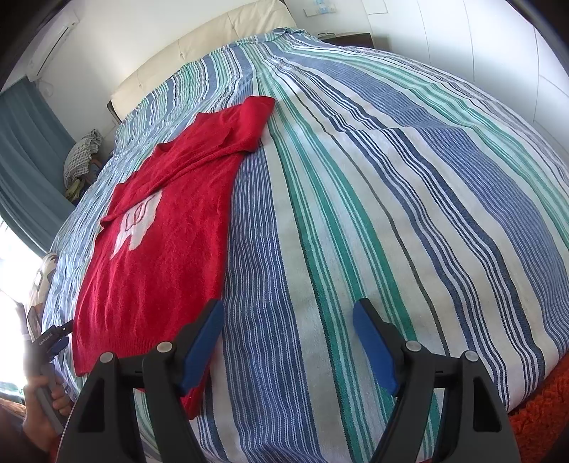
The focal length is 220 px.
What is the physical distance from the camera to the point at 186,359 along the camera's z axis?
6.6 cm

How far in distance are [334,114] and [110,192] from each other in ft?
2.159

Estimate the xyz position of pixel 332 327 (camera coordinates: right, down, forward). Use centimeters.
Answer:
(2.4, 4.4, 11.1)

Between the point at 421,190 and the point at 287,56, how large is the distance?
0.856 m

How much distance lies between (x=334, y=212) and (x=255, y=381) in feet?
0.394

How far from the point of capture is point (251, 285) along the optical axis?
0.474ft

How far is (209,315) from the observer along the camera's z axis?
97 mm

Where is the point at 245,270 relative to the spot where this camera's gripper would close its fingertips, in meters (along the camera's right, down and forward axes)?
(-0.031, -0.019, 0.025)

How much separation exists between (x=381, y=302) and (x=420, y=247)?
0.136 ft

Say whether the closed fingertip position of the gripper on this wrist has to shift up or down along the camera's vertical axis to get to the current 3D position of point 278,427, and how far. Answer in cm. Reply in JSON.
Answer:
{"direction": "down", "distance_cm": 6.2}

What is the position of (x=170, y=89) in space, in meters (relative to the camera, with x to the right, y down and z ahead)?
(-0.770, -1.024, 1.019)

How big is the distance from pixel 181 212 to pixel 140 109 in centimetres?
164.5

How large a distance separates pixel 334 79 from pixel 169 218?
1.047ft

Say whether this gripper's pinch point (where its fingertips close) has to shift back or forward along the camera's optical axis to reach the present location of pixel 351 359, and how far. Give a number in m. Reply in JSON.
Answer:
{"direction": "back", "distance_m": 0.031}

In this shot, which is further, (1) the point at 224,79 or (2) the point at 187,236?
(1) the point at 224,79

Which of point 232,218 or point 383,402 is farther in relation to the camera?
point 232,218

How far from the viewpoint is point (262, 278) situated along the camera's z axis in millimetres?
143

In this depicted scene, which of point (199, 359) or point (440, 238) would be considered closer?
point (199, 359)

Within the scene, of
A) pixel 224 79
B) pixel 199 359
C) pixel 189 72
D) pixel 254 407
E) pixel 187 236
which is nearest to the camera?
pixel 199 359

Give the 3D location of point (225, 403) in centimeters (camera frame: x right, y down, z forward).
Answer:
(-3.8, 9.6, 10.5)

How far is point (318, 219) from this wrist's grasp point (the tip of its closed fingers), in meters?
0.063

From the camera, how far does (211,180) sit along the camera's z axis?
217mm

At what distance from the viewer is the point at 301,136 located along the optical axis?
221mm

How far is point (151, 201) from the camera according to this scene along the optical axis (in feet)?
0.878

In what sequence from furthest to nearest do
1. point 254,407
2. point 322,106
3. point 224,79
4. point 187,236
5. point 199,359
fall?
point 224,79 > point 322,106 > point 187,236 > point 254,407 > point 199,359

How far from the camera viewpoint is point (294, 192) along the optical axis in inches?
6.94

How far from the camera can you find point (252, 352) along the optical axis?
11.8cm
